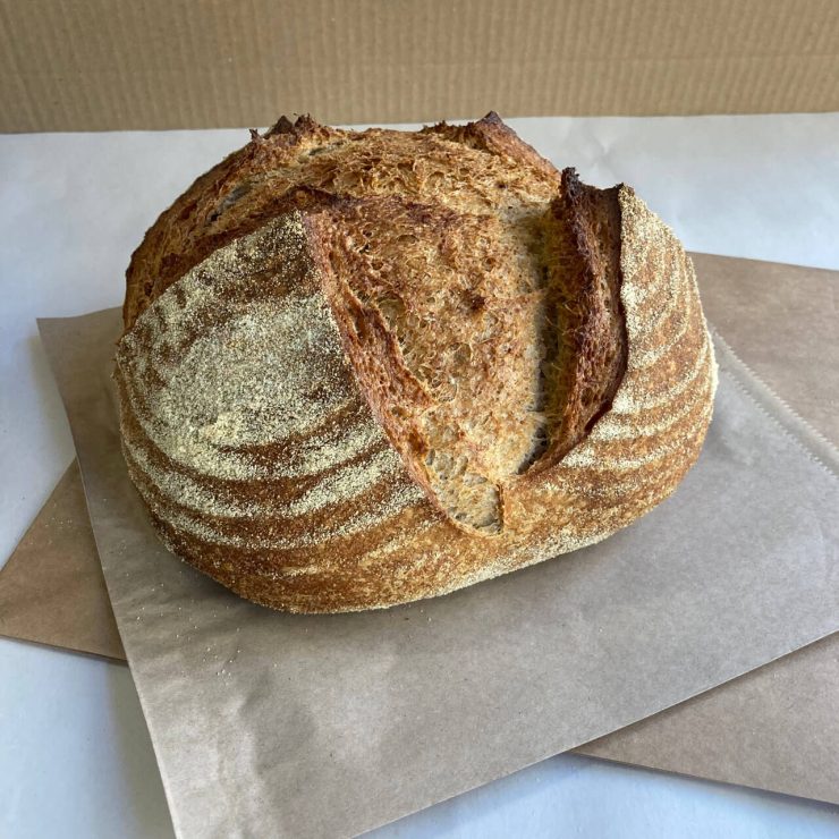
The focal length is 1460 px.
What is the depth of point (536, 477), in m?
0.54
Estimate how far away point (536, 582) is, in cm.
57.9
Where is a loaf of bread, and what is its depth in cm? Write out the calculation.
Pixel: (405, 363)
Edge pixels: (119, 390), (709, 340)
Size in pixels = √((709 - 119)² + (390 - 340)²) = 592 px
Physical size ≈ 22.0 cm
Distance from the camera = focal length × physical size / size in pixels = 1460 × 22.0 / 592 = 54.3 cm
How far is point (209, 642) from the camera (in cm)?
55.0
